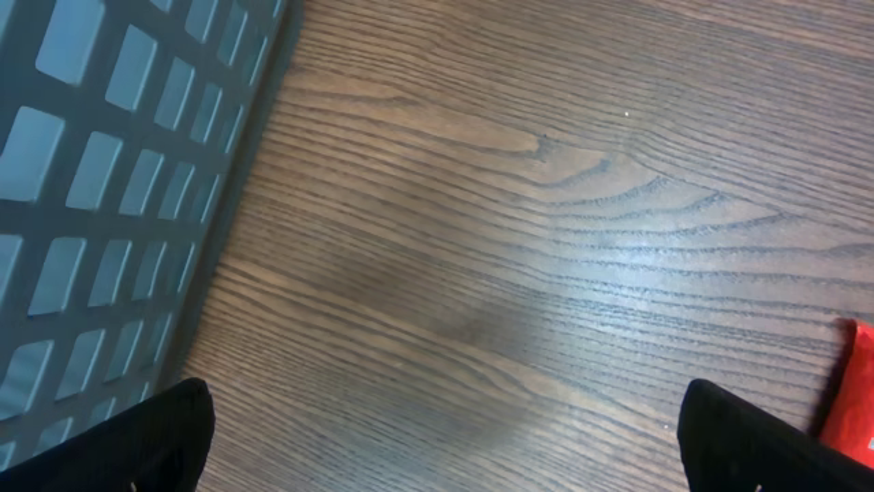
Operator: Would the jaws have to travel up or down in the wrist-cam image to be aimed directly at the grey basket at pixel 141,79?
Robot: Up.
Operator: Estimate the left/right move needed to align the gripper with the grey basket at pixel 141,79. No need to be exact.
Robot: Left 102 mm.
